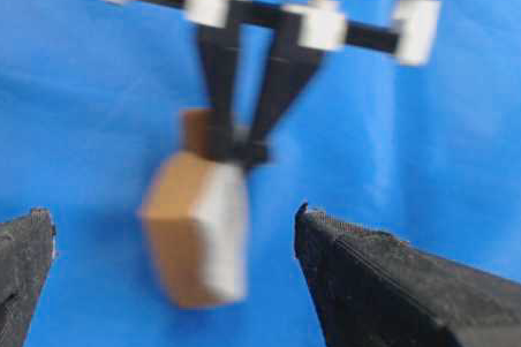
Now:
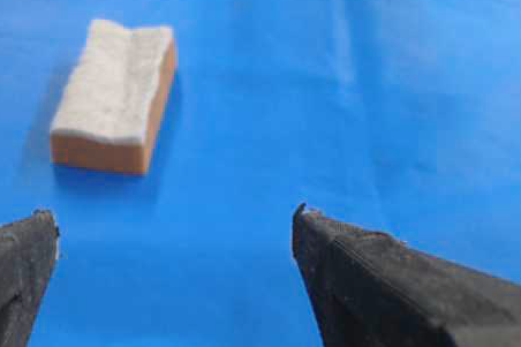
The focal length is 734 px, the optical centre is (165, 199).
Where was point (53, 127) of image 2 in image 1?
hidden
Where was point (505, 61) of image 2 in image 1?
out of view
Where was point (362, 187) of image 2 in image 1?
hidden
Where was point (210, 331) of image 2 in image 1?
out of view
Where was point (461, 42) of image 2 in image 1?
out of view
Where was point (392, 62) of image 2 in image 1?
[439, 135]
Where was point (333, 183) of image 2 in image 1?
hidden
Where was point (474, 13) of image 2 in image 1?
out of view
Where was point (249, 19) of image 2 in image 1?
hidden
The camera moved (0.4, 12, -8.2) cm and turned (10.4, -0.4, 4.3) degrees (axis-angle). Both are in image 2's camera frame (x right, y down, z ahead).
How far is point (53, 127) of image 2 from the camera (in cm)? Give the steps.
Match in image 1: hidden, so can't triangulate
Depth by eye ≈ 41.0 cm
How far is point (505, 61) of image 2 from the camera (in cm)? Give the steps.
Match in image 1: out of view, so can't triangulate
Depth by eye ≈ 50.2 cm
